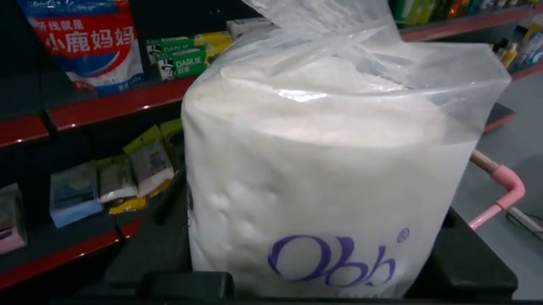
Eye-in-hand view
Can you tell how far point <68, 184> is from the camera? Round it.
82 cm, roughly.

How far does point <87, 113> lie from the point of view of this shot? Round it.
That's 51 cm.

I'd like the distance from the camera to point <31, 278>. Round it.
Maybe 74 cm.

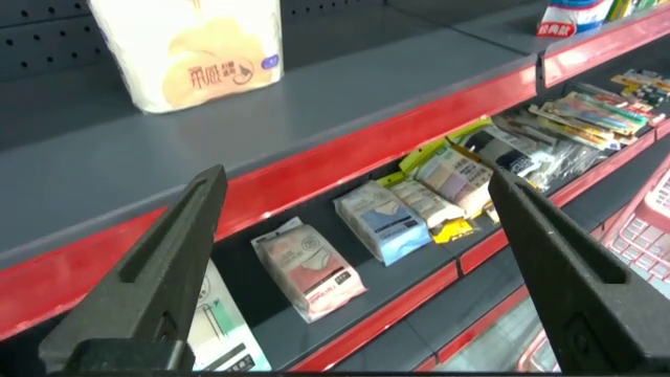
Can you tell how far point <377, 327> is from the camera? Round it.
65 cm, roughly.

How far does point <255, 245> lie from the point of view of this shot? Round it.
That's 74 cm.

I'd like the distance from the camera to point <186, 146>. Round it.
Maybe 30 cm.

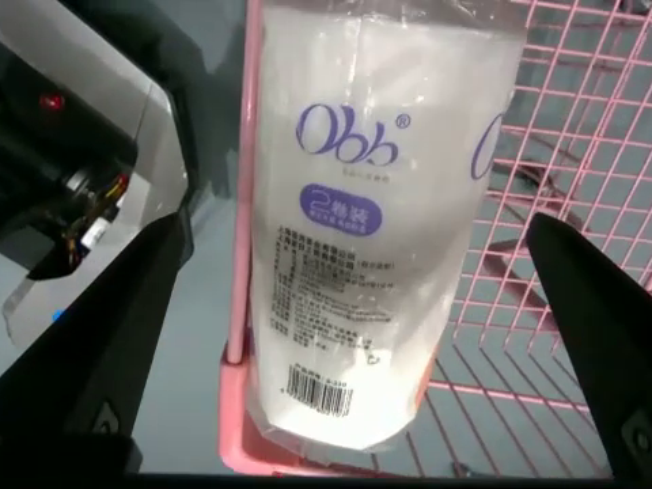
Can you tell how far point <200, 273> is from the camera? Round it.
98 cm, roughly.

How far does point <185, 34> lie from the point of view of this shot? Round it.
That's 75 cm.

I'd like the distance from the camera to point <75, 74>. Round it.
Maybe 59 cm.

